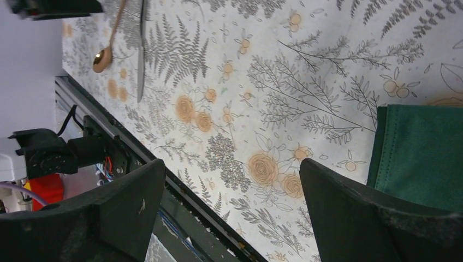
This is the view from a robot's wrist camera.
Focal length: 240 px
The copper spoon, left or right of the fingertips, and how much (millimetres)? Format: JSON Count right as positive.
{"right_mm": -248}
Give the horizontal offset in the image from the fingertips to the knife. Measure in millimetres. Format: JSON Use signs: + is right.
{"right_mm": -158}
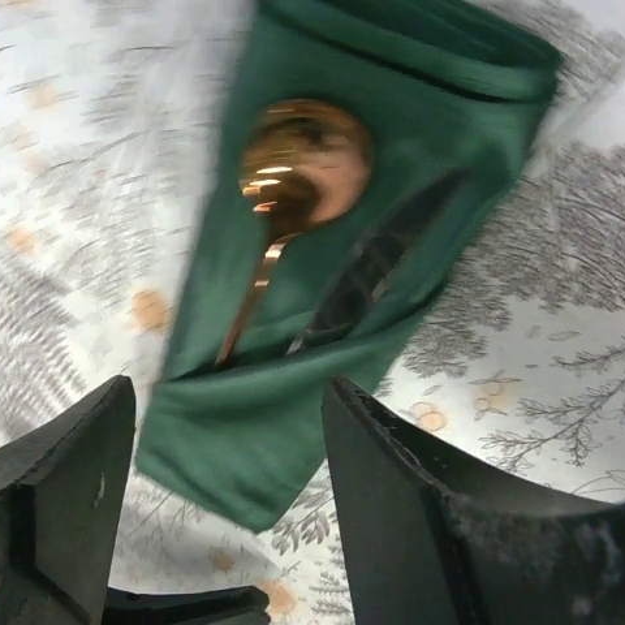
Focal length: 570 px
The copper spoon, left or right of the fingertips, and how much (millimetres)? Format: JSON Count right as positive.
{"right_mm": 25}
Give the horizontal offset in the image from the fingertips to the napkin seen at (438,72). Measure in millimetres. Format: JSON Count right as positive.
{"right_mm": 56}
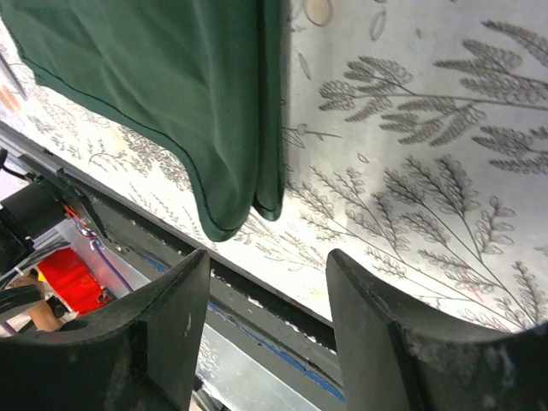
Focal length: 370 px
The cloth seen at (166,64), left or right of the fingertips, and how much (millimetres)? Format: JSON Count right as positive.
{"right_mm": -42}
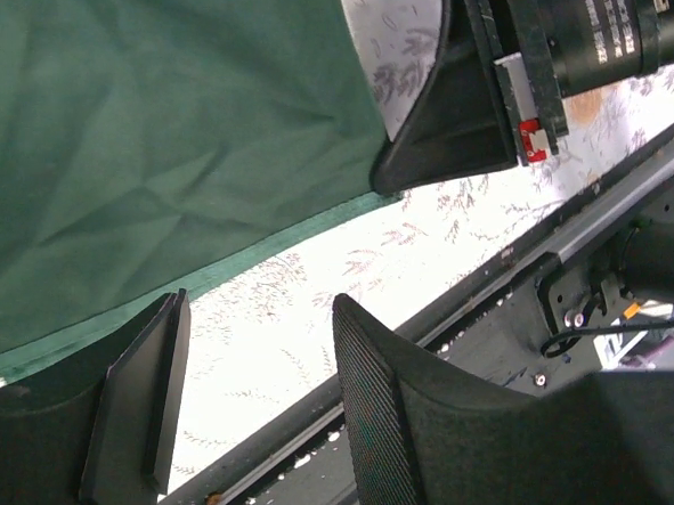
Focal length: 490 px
The cloth seen at (391,259), left or right of the fingertips, and how much (millimetres)? Format: JSON Use signs: + is right.
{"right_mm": 84}
